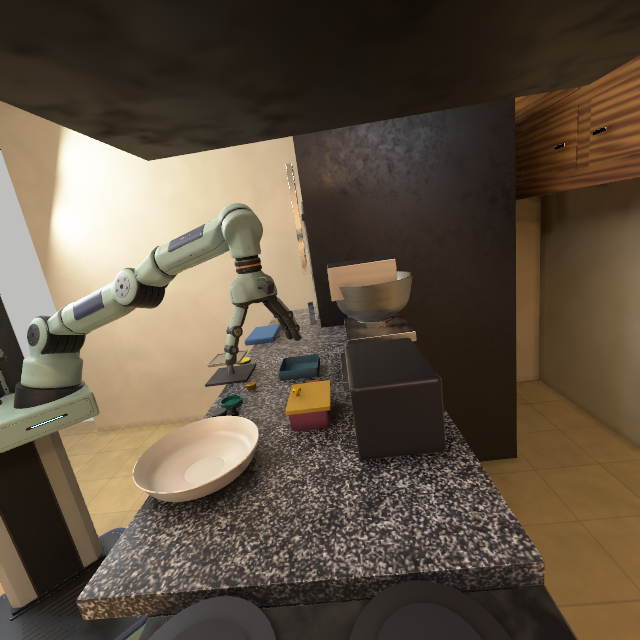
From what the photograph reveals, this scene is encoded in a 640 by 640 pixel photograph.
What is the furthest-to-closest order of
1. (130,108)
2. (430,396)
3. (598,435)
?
(598,435) → (430,396) → (130,108)

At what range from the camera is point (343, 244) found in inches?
64.89

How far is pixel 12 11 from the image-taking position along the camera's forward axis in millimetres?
126

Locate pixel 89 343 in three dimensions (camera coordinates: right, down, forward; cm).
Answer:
(-192.0, 19.6, 277.7)

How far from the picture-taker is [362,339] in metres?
0.973

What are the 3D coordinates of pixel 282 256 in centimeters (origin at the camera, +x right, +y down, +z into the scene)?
(-28.7, -48.6, 255.1)

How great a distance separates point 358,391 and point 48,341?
937 mm

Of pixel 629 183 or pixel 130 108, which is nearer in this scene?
pixel 130 108

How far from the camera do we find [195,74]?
0.189 m

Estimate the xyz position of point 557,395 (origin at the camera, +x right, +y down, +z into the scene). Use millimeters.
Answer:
(1757, 558, 2466)

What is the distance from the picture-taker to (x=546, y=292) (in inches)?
97.38

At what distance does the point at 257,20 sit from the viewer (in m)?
0.152

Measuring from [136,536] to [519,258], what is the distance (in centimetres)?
277.1

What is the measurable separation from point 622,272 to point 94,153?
3.451 metres

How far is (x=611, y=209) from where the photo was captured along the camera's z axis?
181.0cm

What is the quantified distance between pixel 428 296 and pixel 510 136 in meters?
0.798

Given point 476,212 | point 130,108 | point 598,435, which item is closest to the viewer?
point 130,108

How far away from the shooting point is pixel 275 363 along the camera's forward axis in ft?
4.385

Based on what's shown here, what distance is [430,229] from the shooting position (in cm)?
161.8

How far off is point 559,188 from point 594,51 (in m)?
1.665

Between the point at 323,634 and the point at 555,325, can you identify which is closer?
the point at 323,634

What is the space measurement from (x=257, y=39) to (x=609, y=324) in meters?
2.459

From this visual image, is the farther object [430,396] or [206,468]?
[206,468]
